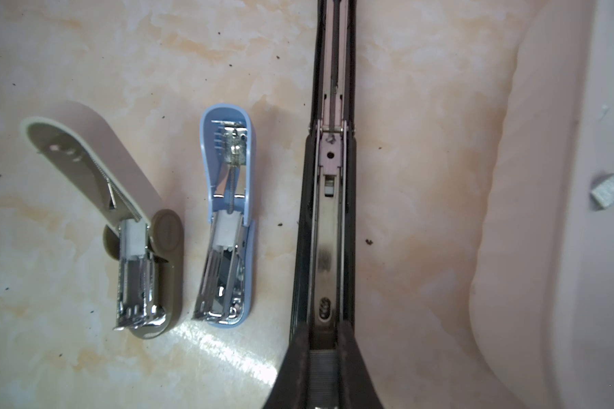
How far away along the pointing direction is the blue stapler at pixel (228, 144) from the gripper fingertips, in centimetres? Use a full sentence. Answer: Looking down the gripper's axis, the fingertips are behind the blue stapler at pixel (228, 144) by 6.6 centimetres.
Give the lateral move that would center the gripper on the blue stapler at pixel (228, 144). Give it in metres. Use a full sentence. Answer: Lining my fingers up with the blue stapler at pixel (228, 144) takes a sideways move of 0.049 metres to the left.
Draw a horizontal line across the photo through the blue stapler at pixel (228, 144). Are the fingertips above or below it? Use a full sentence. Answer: The fingertips appear below the blue stapler at pixel (228, 144) in the photo.
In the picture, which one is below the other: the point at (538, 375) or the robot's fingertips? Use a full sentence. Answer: The point at (538, 375) appears below the robot's fingertips in the picture.
